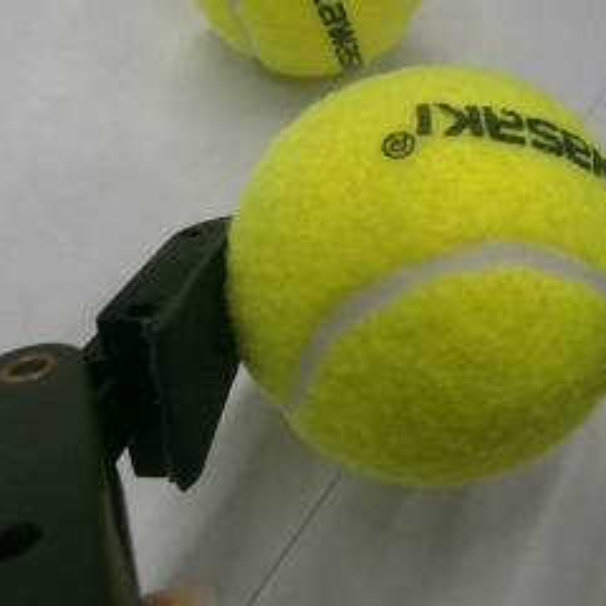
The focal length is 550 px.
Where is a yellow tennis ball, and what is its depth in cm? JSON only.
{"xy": [438, 253], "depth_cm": 6.8}
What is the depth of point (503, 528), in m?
0.112
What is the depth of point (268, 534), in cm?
10.5
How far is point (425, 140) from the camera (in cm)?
7.3
